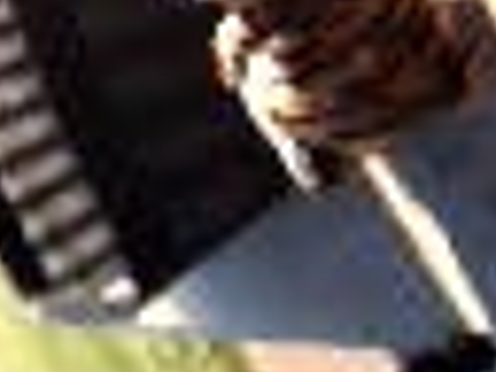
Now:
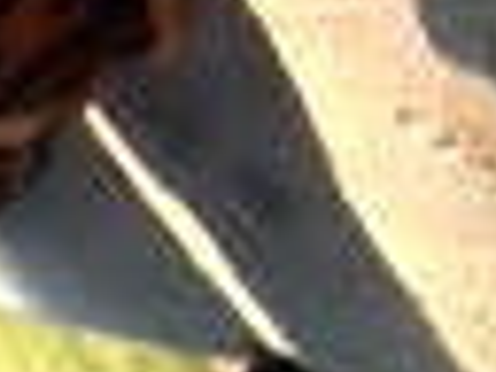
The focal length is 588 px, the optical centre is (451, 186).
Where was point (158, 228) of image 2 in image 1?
[400, 232]
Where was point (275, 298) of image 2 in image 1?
[485, 283]
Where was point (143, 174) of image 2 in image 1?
[398, 194]
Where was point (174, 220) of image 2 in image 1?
[415, 226]
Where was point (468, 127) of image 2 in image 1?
out of view
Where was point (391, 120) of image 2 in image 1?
out of view
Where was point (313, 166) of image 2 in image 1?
out of view
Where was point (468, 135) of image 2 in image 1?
out of view
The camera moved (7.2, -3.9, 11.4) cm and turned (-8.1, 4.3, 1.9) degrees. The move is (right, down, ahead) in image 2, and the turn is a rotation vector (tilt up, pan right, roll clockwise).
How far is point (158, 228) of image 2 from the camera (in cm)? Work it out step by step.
In image 1: (400, 232)
Lens distortion: too large to triangulate
Depth: about 25.6 cm
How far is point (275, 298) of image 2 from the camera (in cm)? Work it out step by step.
In image 1: (485, 283)
Lens distortion: too large to triangulate
Depth: about 24.2 cm
